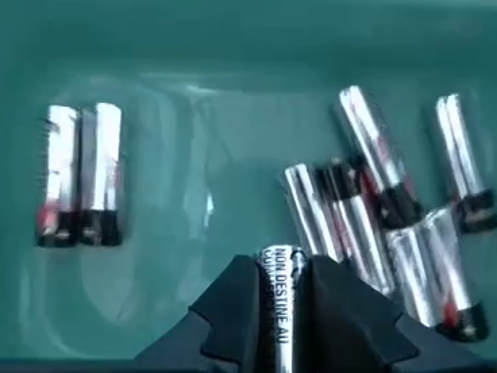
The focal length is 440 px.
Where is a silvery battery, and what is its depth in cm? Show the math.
Pixel: (309, 206)
Edge pixels: (293, 221), (328, 209)
Span in pixels = sqrt((328 - 293)**2 + (221 - 209)**2) = 37 px
Physical span ~ 1.3 cm
Depth = focal length * physical span / span in pixels = 440 * 1.3 / 37 = 15.5 cm
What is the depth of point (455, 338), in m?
0.155
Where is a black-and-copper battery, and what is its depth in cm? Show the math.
Pixel: (60, 211)
Edge pixels: (56, 246), (60, 106)
Span in pixels = sqrt((60 - 56)**2 + (246 - 106)**2) = 140 px
Physical span ~ 4.8 cm
Depth = focal length * physical span / span in pixels = 440 * 4.8 / 140 = 15.1 cm
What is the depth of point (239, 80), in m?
0.159
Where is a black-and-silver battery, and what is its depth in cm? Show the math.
Pixel: (474, 197)
Edge pixels: (444, 96), (482, 230)
Span in pixels = sqrt((482 - 444)**2 + (230 - 96)**2) = 139 px
Physical span ~ 4.9 cm
Depth = focal length * physical span / span in pixels = 440 * 4.9 / 139 = 15.5 cm
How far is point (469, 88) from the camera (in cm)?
15.5
